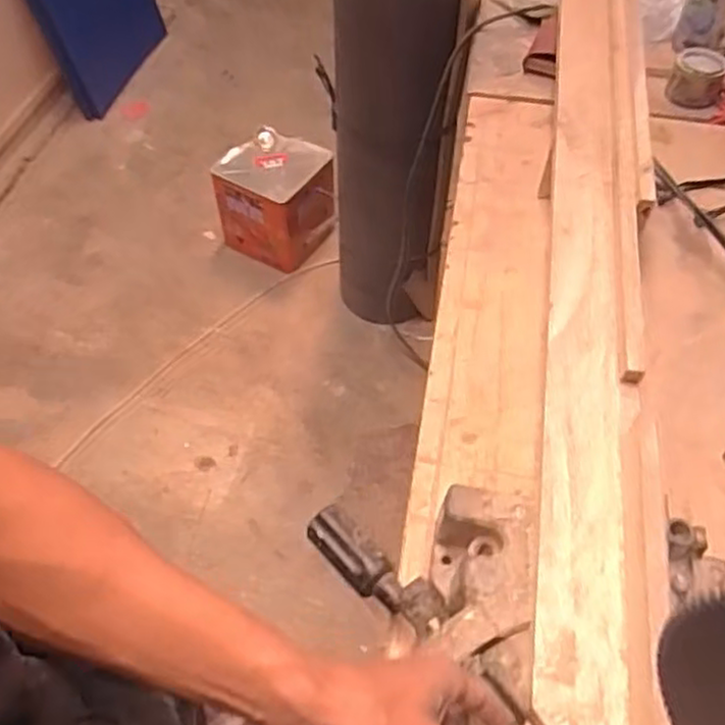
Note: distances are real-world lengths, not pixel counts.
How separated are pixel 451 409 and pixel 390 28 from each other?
83.0 centimetres

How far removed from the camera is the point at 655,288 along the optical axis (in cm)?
81.8

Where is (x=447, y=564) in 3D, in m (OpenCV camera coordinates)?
(0.073, 0.169, 0.632)

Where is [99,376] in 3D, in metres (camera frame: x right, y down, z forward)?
(-0.594, 0.027, 1.676)

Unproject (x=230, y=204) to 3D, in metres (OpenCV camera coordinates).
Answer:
(-0.310, -0.381, 1.729)

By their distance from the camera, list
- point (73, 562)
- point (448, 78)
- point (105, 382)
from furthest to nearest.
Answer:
point (105, 382)
point (448, 78)
point (73, 562)

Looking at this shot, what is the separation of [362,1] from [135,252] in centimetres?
93.2

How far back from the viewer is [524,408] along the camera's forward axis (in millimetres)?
737

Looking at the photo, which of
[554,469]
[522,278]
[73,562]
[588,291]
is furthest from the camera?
[522,278]

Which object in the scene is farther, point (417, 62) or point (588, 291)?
point (417, 62)

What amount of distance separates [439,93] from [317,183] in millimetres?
459

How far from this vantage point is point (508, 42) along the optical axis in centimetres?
111.3

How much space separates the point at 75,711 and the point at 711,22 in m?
1.119

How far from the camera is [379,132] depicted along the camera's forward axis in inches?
55.69

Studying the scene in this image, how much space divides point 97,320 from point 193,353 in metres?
0.253

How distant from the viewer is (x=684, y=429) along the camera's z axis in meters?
0.714

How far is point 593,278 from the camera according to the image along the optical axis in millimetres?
708

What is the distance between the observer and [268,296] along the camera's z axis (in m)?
1.811

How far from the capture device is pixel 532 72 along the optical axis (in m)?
1.048

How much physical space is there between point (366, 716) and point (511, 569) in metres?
0.202

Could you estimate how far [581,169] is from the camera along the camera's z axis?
79.2 centimetres

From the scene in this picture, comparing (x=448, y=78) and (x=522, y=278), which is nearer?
(x=522, y=278)

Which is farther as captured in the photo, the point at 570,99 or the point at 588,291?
the point at 570,99
